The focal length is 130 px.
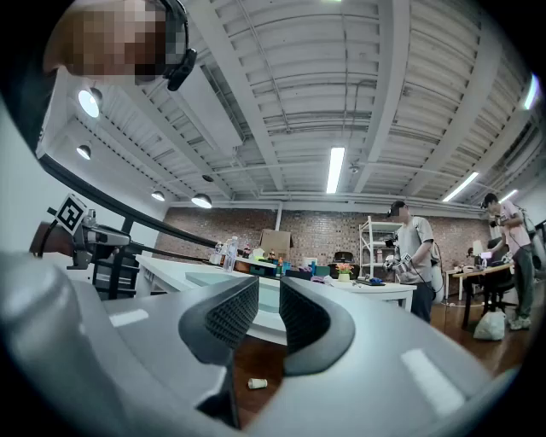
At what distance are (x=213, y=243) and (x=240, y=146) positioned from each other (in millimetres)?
1914

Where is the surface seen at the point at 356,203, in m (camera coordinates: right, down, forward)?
(2.158, -0.261, 2.924)

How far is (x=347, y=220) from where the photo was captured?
2890mm

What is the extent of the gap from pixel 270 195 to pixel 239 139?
1.72 metres

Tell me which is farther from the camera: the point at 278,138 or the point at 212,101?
the point at 278,138

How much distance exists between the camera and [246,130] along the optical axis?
1.97 meters

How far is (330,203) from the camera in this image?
3141mm

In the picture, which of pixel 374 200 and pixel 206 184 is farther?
pixel 206 184

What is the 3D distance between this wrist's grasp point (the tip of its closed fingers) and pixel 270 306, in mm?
234

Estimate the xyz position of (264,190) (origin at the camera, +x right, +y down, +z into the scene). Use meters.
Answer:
(-0.179, -0.649, 3.572)

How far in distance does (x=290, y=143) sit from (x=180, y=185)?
3.96 m

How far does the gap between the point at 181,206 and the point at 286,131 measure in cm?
481.6

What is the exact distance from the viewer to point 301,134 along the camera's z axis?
1.93m

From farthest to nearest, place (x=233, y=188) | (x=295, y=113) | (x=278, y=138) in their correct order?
(x=233, y=188) > (x=278, y=138) > (x=295, y=113)

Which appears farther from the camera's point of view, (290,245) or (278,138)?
(278,138)

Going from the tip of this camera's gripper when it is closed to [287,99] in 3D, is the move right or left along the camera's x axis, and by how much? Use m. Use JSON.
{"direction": "right", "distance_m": 0.228}

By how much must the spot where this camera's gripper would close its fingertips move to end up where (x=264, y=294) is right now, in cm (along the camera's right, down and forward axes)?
(-1.7, 21.5, 27.8)

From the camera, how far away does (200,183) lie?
12.343 feet

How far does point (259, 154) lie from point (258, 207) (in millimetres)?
1594

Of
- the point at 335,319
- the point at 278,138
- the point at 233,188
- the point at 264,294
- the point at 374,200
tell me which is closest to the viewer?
the point at 335,319

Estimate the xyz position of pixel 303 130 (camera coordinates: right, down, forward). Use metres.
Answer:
(0.522, -1.366, 1.855)

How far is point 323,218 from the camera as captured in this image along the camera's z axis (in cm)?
309.7

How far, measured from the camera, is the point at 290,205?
3.46 meters

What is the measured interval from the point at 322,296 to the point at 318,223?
10.638 feet

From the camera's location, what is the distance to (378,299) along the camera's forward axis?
1.793ft

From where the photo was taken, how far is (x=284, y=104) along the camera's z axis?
1525mm

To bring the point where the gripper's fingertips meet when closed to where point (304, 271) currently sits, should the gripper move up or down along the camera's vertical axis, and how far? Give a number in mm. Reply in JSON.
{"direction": "down", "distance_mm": 390}
